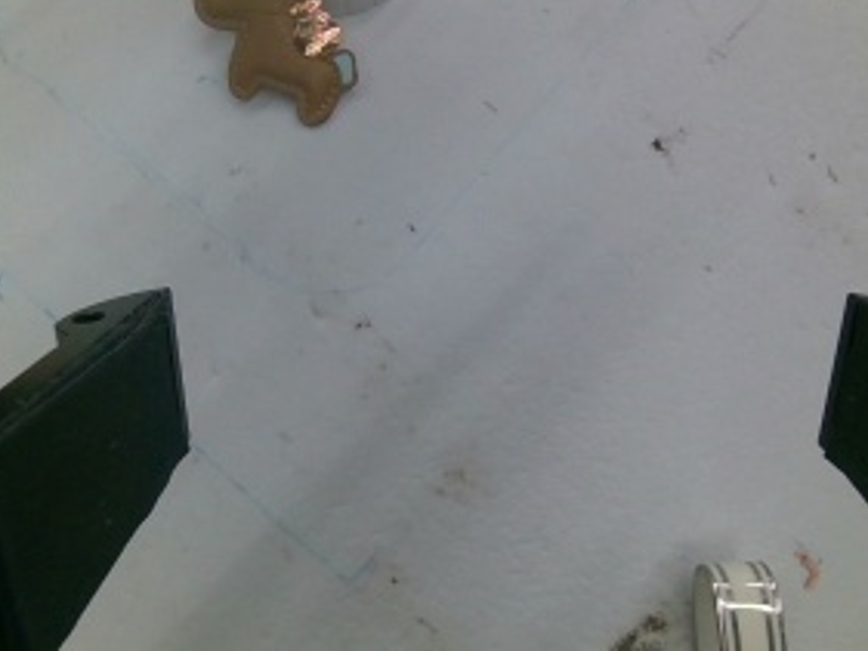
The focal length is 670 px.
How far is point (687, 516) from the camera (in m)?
0.198
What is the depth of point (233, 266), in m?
0.211
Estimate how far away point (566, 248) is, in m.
0.214
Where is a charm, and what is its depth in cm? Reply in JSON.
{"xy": [279, 41], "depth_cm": 21.3}
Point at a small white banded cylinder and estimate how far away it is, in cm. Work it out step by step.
Location: (733, 609)
Endpoints: (693, 606), (783, 606)
Span in the image = 783 - 693 = 90 px
True span: about 2.3 cm
Depth = focal length * true span / span in the image = 670 * 2.3 / 90 = 17.1 cm
